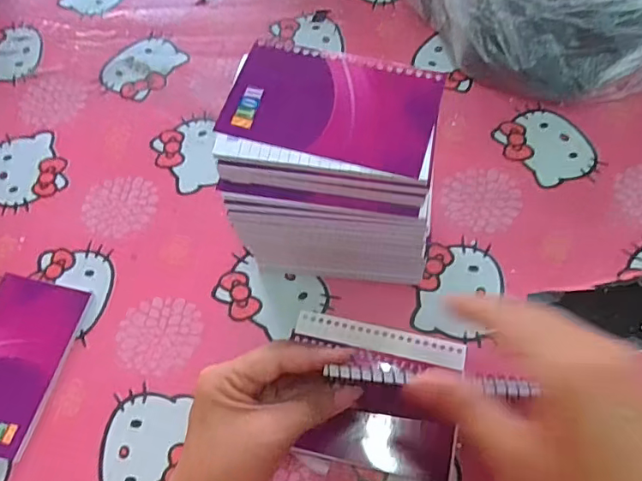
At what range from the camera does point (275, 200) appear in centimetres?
33.4

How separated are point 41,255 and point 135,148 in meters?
0.127

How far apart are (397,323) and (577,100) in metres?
0.261

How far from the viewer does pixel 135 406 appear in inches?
15.29

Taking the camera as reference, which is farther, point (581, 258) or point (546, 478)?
point (581, 258)

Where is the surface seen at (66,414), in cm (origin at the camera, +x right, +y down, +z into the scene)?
(-19.0, 13.0, 38.7)

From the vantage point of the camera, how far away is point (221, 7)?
22.35 inches

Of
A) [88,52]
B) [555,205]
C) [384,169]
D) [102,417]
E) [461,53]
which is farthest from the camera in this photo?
[88,52]

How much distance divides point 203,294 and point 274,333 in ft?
0.226

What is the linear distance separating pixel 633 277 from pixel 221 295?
328 millimetres

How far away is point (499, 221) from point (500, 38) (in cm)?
16.4

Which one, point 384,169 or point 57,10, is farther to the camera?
point 57,10

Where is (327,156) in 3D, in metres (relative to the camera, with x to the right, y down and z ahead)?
(0.004, -0.051, 0.309)

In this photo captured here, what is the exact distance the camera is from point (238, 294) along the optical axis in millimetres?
419

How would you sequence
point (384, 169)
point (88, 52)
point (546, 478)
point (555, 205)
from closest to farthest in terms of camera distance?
point (546, 478)
point (384, 169)
point (555, 205)
point (88, 52)

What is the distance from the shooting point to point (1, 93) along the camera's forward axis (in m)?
0.533

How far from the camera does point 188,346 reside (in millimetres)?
405

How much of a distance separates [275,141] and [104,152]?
0.820ft

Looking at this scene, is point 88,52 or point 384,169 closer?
point 384,169

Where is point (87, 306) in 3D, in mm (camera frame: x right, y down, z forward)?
(-189, 54, 422)

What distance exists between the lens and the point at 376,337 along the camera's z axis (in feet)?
1.293

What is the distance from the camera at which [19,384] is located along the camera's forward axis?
1.292ft

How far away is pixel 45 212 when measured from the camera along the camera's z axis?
46.9 centimetres
